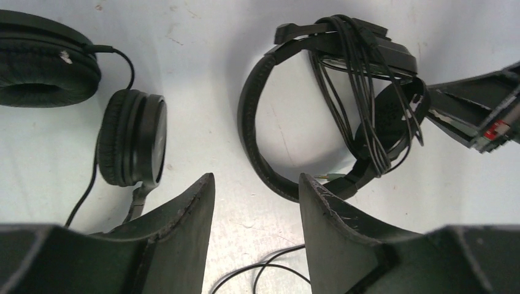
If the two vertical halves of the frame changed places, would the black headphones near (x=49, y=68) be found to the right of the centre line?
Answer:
Yes.
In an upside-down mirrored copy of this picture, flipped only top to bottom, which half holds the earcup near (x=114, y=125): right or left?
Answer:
Left.
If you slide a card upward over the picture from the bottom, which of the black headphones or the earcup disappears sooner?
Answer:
The earcup.
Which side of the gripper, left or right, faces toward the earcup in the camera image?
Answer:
Left.
